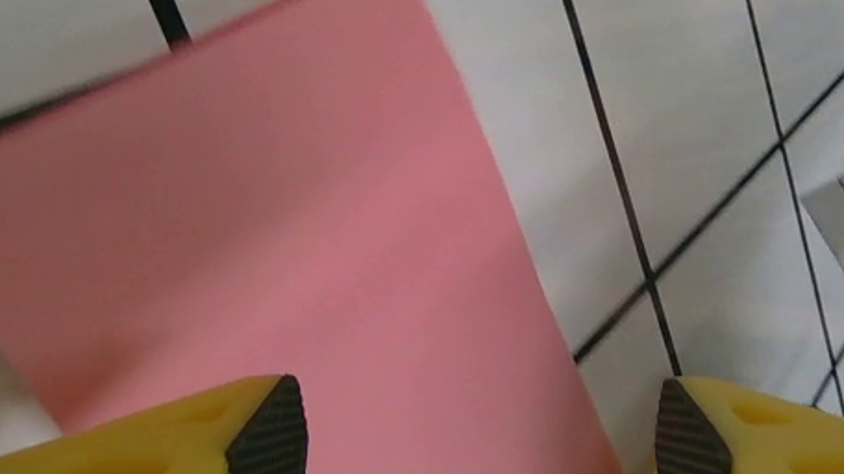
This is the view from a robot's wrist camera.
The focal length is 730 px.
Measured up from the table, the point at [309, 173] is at 0.00 metres.
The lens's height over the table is 0.12 metres.
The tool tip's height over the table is 0.05 metres.
